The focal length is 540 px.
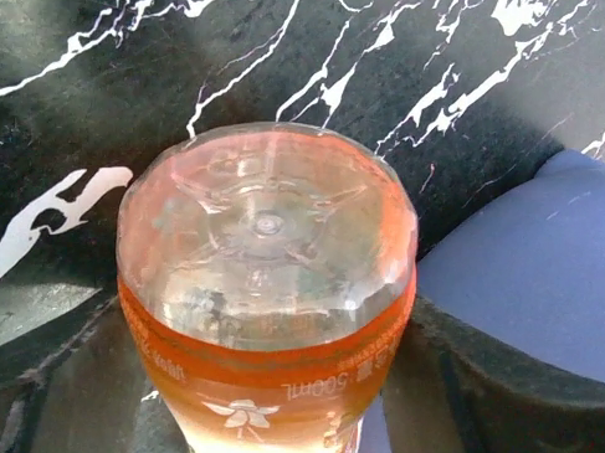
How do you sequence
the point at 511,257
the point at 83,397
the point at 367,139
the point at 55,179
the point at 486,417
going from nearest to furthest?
the point at 486,417 < the point at 83,397 < the point at 55,179 < the point at 367,139 < the point at 511,257

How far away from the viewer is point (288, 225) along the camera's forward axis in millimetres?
104

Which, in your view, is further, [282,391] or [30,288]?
[30,288]

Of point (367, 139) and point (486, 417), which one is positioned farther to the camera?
point (367, 139)

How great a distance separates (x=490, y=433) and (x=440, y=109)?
134 millimetres

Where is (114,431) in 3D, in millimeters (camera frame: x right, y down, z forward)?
(-39, 43, 111)

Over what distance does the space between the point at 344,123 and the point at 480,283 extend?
0.081 m

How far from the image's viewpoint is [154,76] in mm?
113

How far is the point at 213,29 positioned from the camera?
114mm

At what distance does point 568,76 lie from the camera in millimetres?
223

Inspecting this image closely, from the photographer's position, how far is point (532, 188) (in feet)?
0.726

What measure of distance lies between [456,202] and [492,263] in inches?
1.63

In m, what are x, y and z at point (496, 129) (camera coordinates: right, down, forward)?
(0.076, -0.038, 0.215)

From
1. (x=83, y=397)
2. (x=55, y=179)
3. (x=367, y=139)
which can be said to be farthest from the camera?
(x=367, y=139)

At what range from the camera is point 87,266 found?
0.133m

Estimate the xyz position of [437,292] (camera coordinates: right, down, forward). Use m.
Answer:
(0.050, 0.024, 0.203)

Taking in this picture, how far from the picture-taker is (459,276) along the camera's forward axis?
0.202 metres

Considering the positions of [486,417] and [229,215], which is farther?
[229,215]

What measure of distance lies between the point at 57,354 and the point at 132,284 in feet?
0.076

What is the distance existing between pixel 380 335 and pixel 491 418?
3.8cm

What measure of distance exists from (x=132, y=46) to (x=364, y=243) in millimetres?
61

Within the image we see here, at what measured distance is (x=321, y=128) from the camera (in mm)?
153

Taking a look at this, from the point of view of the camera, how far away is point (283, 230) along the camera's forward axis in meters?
0.104
